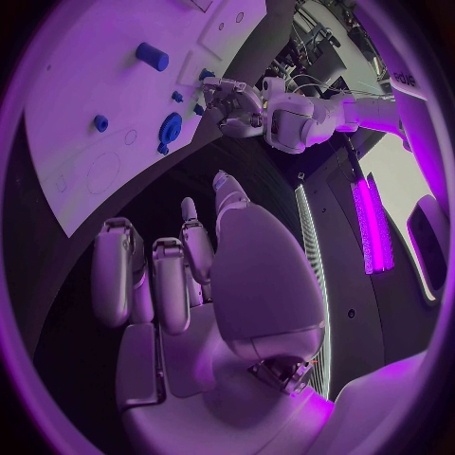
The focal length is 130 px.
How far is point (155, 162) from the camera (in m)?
0.288
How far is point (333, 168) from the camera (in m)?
1.757
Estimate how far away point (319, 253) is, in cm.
141.0
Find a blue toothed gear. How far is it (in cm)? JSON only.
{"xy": [171, 127], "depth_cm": 21.7}
